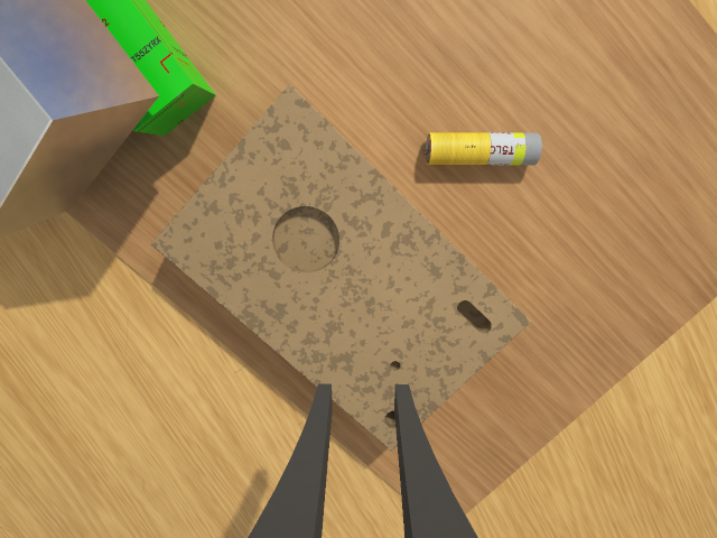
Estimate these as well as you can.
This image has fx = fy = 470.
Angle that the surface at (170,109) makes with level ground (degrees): 89
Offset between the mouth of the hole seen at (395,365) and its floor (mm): 4
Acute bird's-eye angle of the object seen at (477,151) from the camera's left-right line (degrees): 0
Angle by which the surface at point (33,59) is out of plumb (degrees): 28
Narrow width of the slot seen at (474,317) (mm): 7
